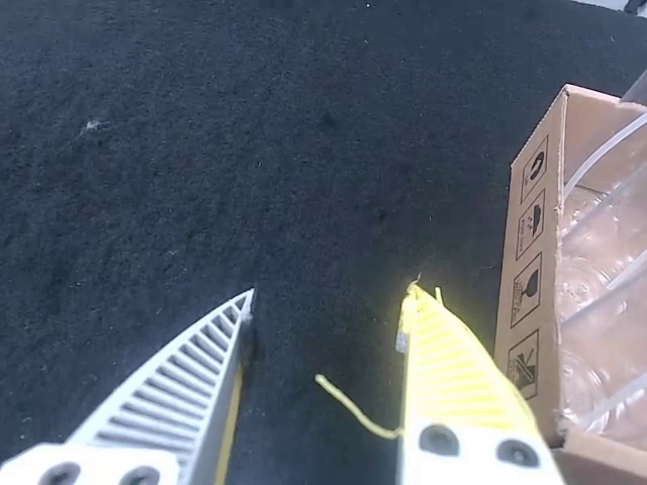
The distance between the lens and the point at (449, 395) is 4 inches.
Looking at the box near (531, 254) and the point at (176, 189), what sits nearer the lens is the box near (531, 254).
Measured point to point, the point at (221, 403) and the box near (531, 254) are 6 inches apart.
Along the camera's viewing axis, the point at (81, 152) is 9 inches out.
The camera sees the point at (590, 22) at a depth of 13 inches.
